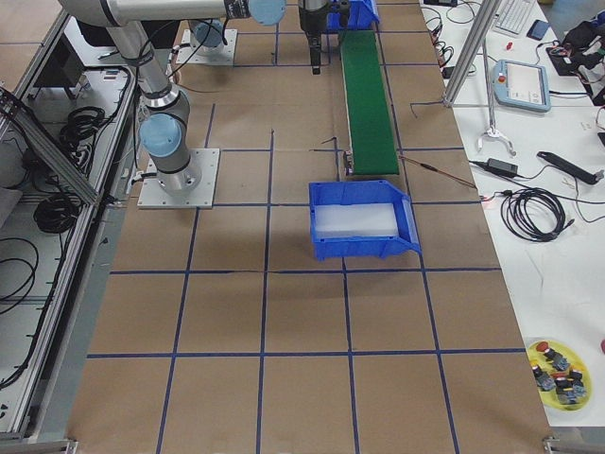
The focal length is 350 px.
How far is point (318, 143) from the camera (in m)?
1.314
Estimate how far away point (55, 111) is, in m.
2.317
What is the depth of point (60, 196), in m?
1.952
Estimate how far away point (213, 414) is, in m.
0.876
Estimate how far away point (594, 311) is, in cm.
106.5
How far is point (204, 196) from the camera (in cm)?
118.6
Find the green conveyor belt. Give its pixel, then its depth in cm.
(371, 136), 123.6 cm
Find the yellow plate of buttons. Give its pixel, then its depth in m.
(563, 379), 0.949 m
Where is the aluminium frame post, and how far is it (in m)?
(482, 22), 1.109 m
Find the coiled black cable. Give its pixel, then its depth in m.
(536, 215), 1.237 m
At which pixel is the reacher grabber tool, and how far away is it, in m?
(492, 131), 1.420 m
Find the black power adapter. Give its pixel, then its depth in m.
(508, 168), 1.312 m
